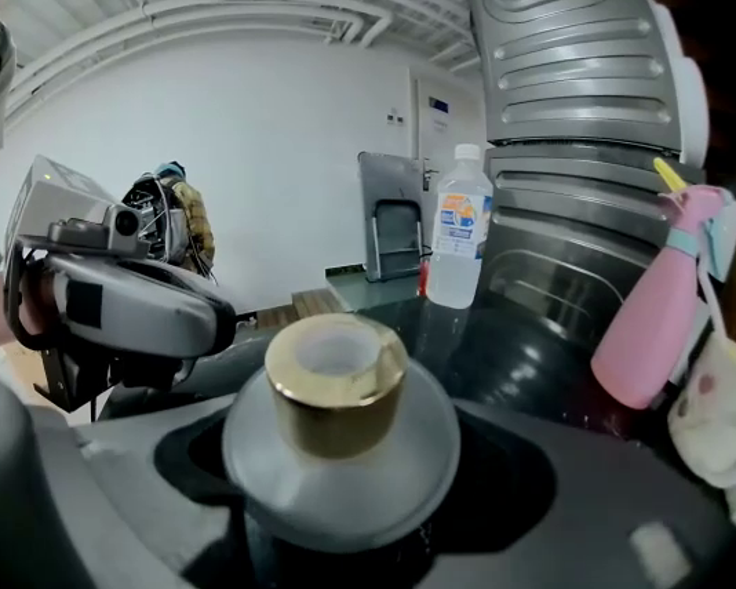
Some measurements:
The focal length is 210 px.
> Work out how far pixel (407, 180) is from the camera's viewpoint. (in centimeters) No need to be exact. Format: JSON
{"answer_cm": 180}
> Locate a bottle and estimate the distance from the camera (centimeters). Format: JSON
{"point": [459, 235], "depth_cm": 23}
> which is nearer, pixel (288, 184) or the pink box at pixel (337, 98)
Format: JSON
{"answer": null}
